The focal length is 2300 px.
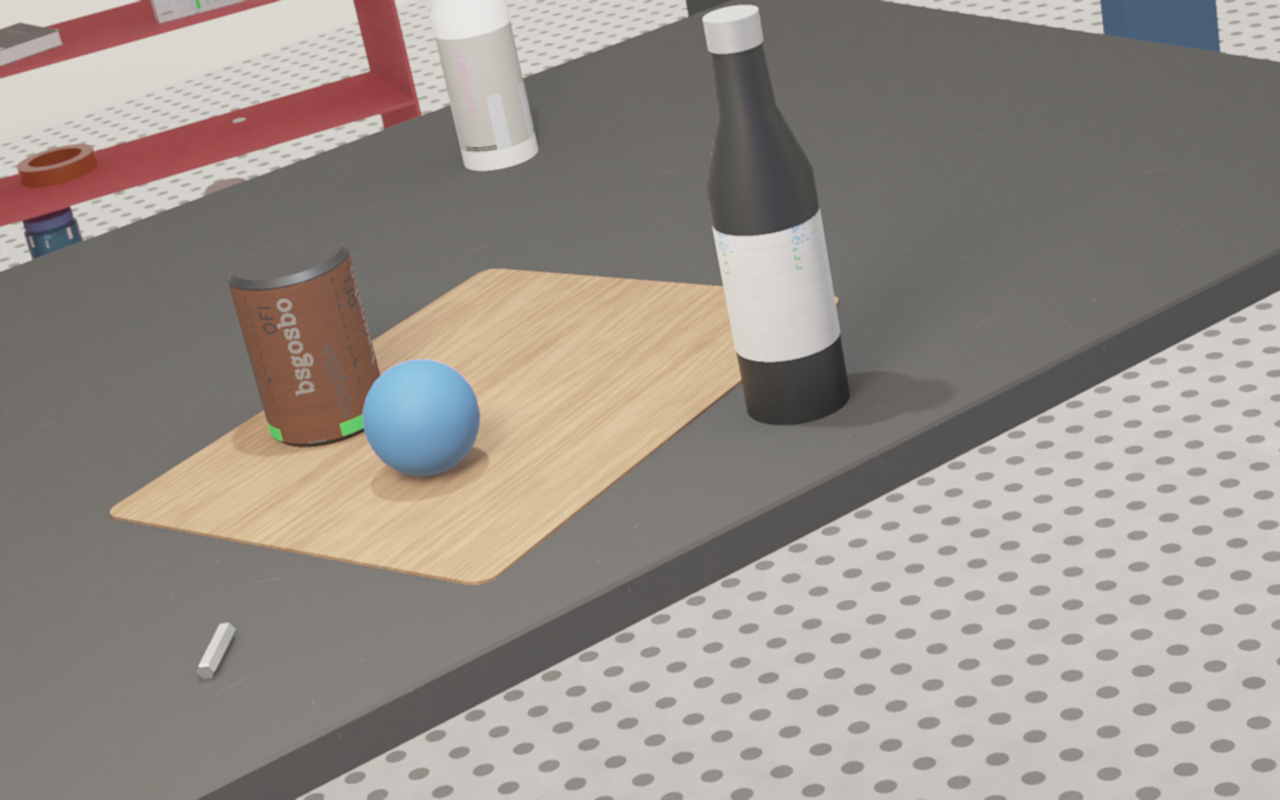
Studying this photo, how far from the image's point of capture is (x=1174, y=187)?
151.8cm

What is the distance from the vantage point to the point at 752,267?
1259mm

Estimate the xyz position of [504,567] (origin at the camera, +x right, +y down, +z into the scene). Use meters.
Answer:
(-0.071, 0.087, 1.198)

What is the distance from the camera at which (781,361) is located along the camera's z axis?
127.9 cm

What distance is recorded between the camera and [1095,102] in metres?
1.71

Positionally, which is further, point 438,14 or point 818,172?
point 438,14

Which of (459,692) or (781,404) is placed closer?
(459,692)

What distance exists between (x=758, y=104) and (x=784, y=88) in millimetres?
658

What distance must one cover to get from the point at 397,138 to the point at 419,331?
470 mm

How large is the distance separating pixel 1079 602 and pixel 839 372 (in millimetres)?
1568

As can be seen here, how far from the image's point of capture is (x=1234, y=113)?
1.63 meters

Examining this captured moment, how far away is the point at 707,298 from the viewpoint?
4.883ft

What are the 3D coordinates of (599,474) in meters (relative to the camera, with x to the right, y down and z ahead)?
(-0.023, 0.041, 1.279)

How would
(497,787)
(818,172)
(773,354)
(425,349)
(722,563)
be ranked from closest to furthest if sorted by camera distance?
(722,563) → (773,354) → (425,349) → (818,172) → (497,787)

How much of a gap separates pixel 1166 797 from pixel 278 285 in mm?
1387

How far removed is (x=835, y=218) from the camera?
158.5cm

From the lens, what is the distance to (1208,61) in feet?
5.72
